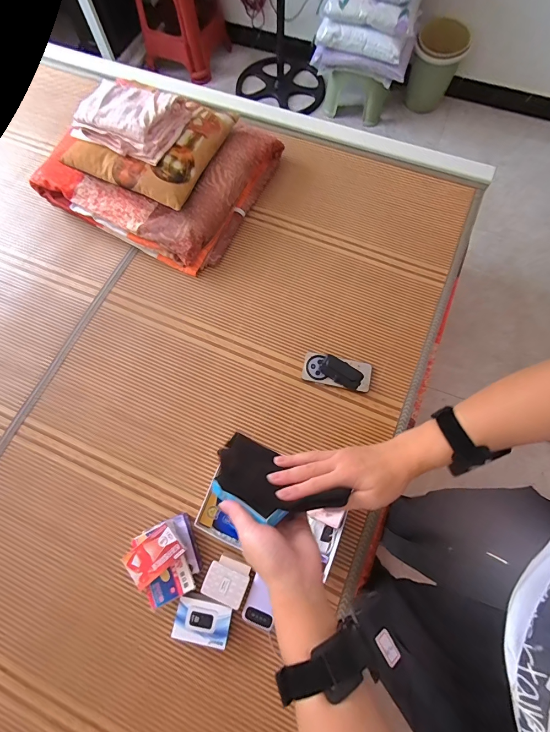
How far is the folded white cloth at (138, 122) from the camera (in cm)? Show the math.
Opposite edges: (80, 102), (180, 136)
True size ≈ 29.6 cm
Apparent size = √((180 - 80)² + (136 - 102)²) = 106 px
Focal length ≈ 340 px
Distance from the camera = focal length · true size / apparent size = 340 · 29.6 / 106 = 94.9 cm
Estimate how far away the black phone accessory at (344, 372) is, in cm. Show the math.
Opposite edges: (320, 361), (360, 384)
True size ≈ 11.4 cm
Apparent size = √((360 - 320)² + (384 - 361)²) = 46 px
Distance from the camera = focal length · true size / apparent size = 340 · 11.4 / 46 = 84.3 cm
